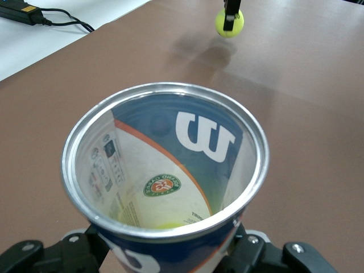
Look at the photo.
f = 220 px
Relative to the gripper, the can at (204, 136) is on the right.
